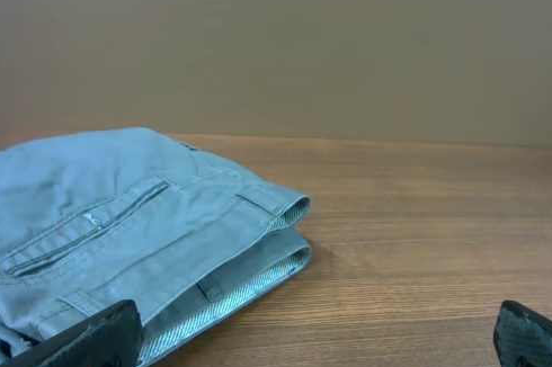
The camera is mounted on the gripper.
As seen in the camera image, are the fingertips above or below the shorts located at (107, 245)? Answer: below
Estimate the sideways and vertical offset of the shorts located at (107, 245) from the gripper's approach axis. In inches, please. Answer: 6.3in left / 3.3in down
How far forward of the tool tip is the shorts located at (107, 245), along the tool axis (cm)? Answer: approximately 15.3cm
